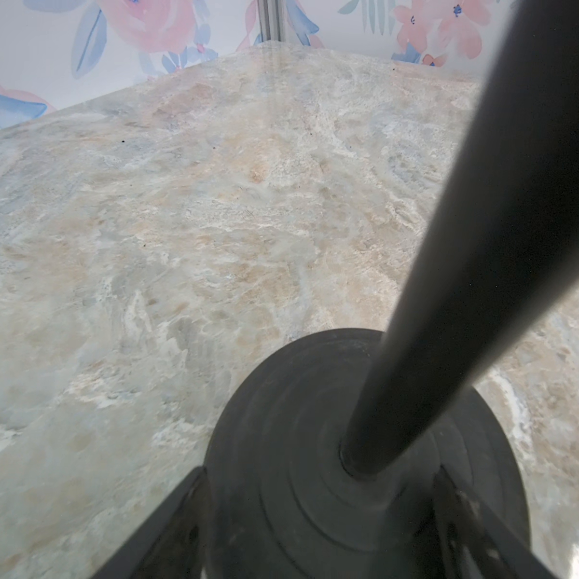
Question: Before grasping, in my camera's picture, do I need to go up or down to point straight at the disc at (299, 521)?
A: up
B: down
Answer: B: down

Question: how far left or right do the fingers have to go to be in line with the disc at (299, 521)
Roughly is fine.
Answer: 7 mm left

